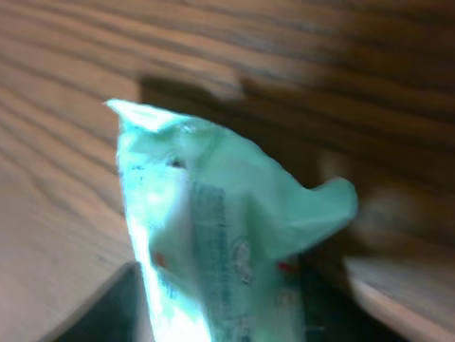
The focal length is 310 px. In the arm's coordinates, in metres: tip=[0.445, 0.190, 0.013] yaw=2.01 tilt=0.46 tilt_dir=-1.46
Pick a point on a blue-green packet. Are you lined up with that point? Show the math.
Blue-green packet: pixel (224, 217)
Going straight down, the gripper lands at: (207, 282)
Gap right in the picture ~ 0.008 m
Gap up in the picture ~ 0.026 m
Picture right, in the arm's axes = (cos(yaw), sin(yaw)) = (cos(2.01), sin(2.01)) = (-0.425, 0.905)
Picture up, in the arm's axes = (-sin(yaw), cos(yaw)) = (-0.905, -0.425)
Move = gap right * picture right + gap up * picture up = 0.008 * (-0.425, 0.905) + 0.026 * (-0.905, -0.425) = (-0.027, -0.004) m
New position = tip + move = (0.445, 0.190) + (-0.027, -0.004) = (0.418, 0.186) m
Distance to move = sqrt((-0.027)**2 + (-0.004)**2) = 0.027 m
Lined up (within 0.02 m)? 0.027 >= 0.02, so no
